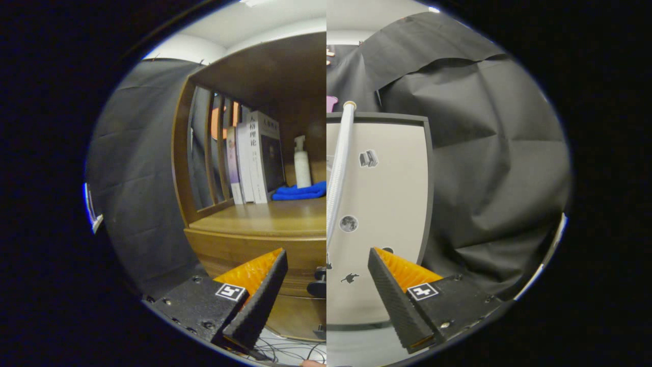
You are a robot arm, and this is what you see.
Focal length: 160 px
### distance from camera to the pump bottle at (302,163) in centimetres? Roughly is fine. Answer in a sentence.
Measured from the camera, the pump bottle at (302,163) is 48 cm away.

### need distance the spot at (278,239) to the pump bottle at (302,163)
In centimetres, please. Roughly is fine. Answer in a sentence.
Measured in 3D, the distance from the spot at (278,239) to the pump bottle at (302,163) is 33 cm.

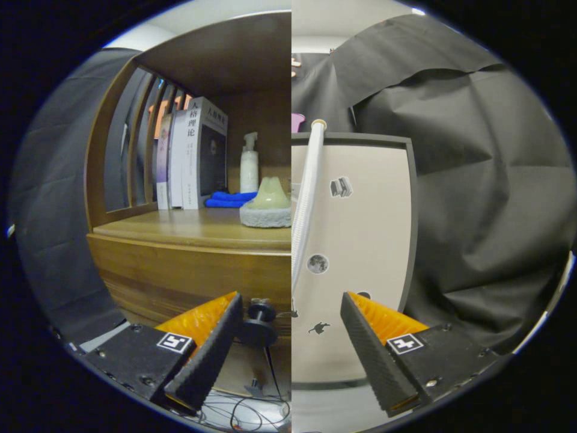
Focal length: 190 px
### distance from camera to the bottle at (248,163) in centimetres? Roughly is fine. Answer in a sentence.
Measured from the camera, the bottle at (248,163) is 43 cm away.

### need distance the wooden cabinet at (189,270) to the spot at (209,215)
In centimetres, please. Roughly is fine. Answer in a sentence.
Measured in 3D, the distance from the wooden cabinet at (189,270) to the spot at (209,215) is 13 cm.

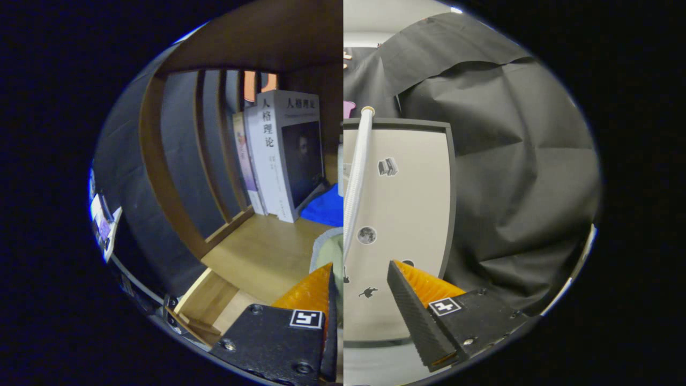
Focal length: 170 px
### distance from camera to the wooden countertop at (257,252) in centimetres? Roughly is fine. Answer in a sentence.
Measured from the camera, the wooden countertop at (257,252) is 24 cm away.

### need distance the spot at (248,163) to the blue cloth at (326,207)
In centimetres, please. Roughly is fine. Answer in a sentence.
Measured in 3D, the distance from the spot at (248,163) to the blue cloth at (326,207) is 17 cm.

